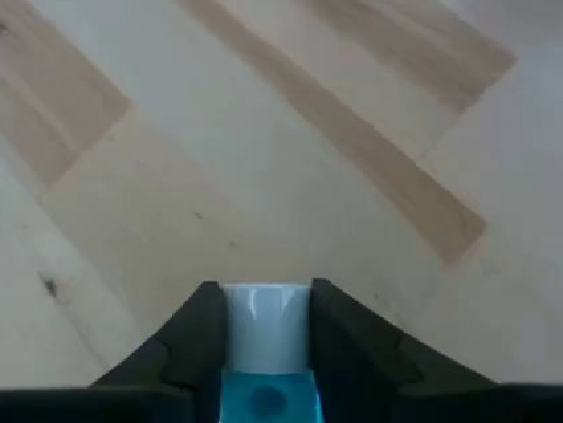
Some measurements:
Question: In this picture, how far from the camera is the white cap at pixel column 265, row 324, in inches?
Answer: approximately 3.7 inches

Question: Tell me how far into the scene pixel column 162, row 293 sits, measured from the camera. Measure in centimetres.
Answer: approximately 11.8 centimetres

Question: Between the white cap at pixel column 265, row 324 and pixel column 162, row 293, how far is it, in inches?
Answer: approximately 1.5 inches

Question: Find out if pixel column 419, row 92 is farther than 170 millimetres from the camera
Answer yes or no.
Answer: no

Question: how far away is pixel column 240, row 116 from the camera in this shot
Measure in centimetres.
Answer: approximately 13.0 centimetres

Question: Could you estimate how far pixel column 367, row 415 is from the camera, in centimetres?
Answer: approximately 6.9 centimetres

